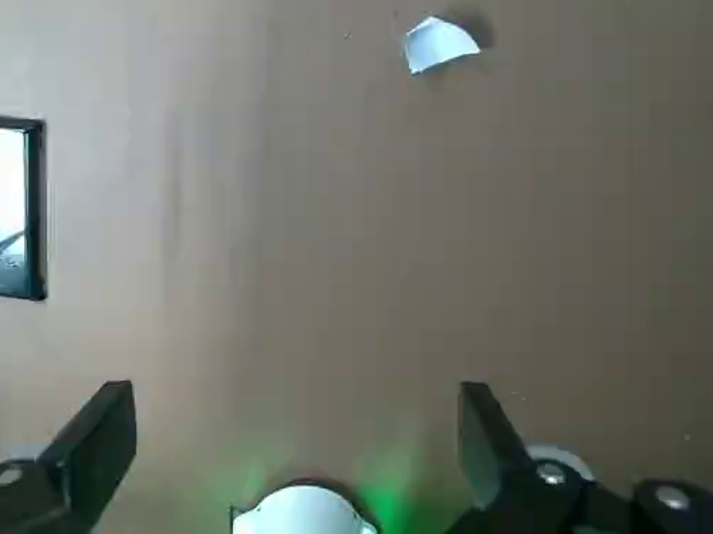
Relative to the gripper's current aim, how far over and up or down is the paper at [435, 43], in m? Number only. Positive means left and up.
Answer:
(-0.109, 0.158)
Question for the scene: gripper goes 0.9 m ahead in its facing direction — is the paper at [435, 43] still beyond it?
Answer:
no
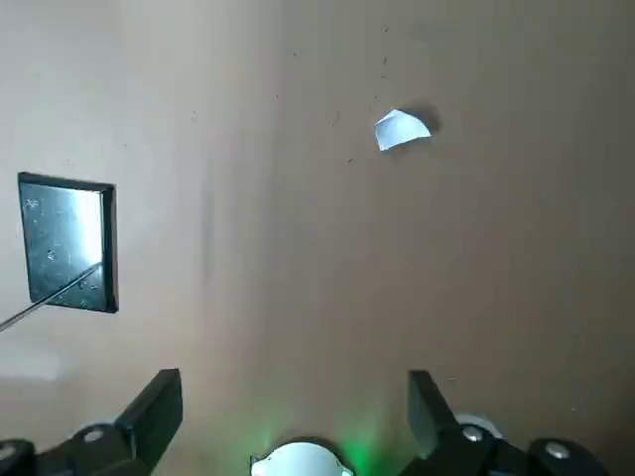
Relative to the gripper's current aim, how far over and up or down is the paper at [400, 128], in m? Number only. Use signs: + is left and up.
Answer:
(-0.116, 0.161)
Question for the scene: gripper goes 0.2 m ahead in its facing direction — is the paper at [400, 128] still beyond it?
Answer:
yes
